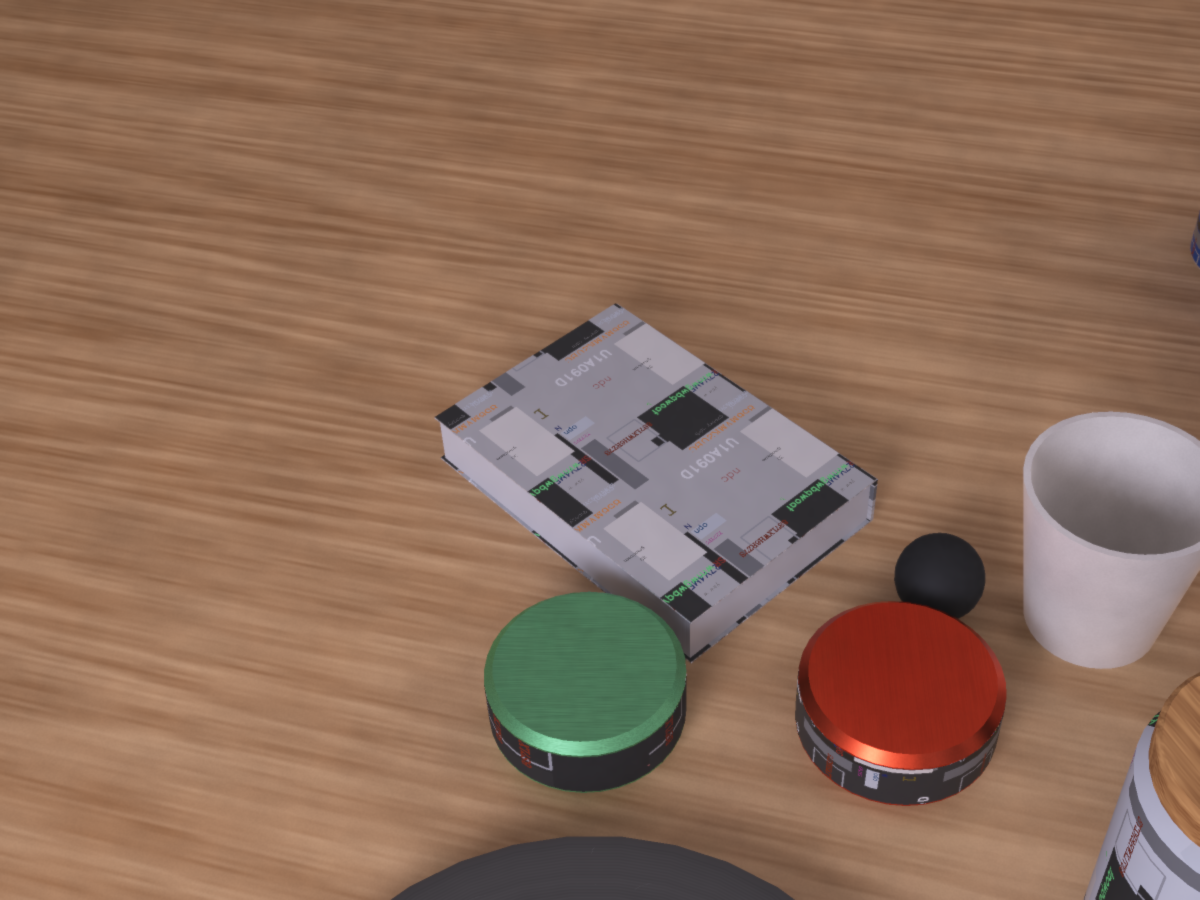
What depth does the camera see the cup @ column 1115, row 508 at?
71.5 centimeters

Let me know the depth of the book @ column 657, row 475.
75.4 centimeters

Tell me how far into the scene the ball @ column 940, row 574 sits, measured from the camera.
69.6 centimeters

i need the depth for the can @ column 899, row 703
65.1 centimeters

Estimate the camera's range to point column 684, row 521.
73.3 centimeters

